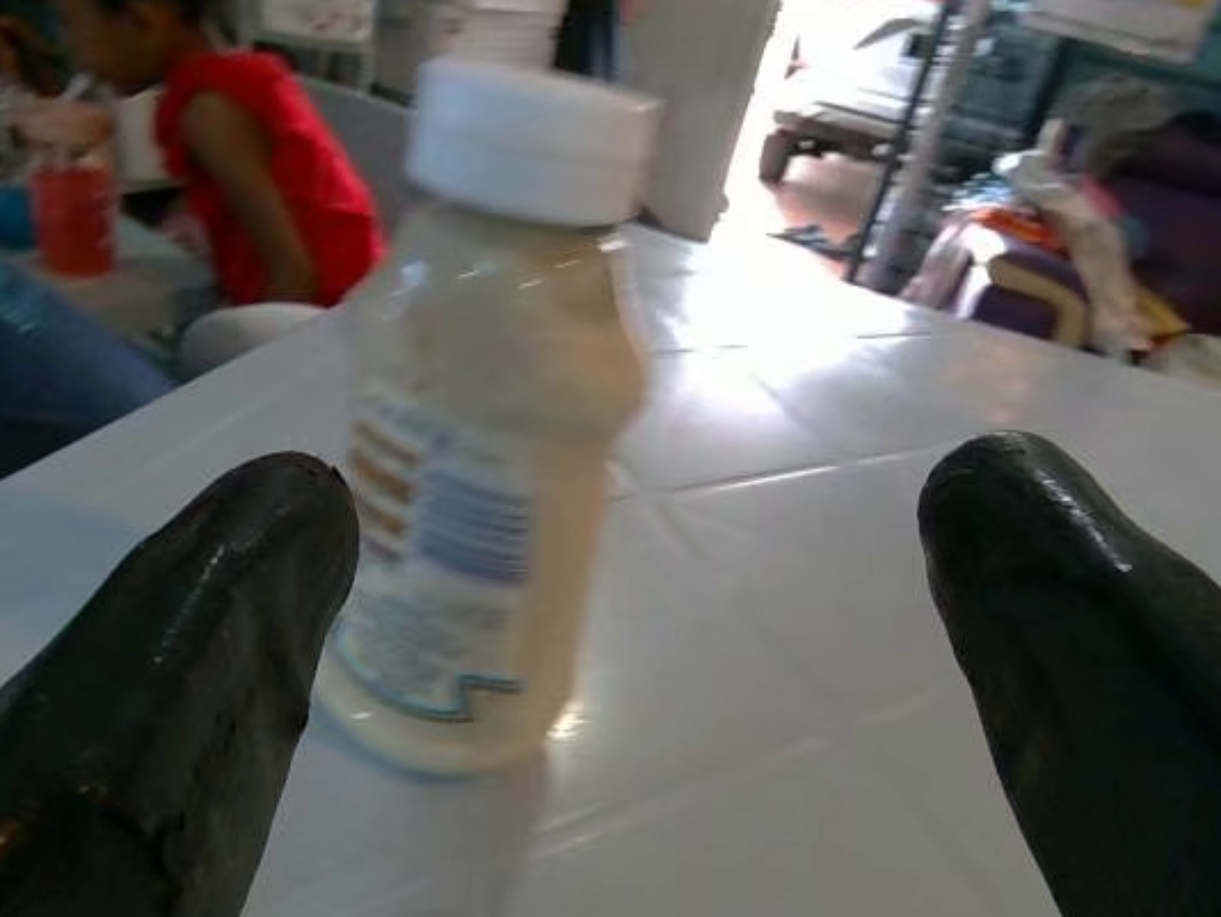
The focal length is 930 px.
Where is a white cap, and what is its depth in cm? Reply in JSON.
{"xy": [511, 142], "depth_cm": 14.7}
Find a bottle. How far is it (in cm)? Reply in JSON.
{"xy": [501, 378], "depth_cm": 16.0}
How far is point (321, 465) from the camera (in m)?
0.10
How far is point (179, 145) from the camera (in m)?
0.94
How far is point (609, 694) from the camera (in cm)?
23.1
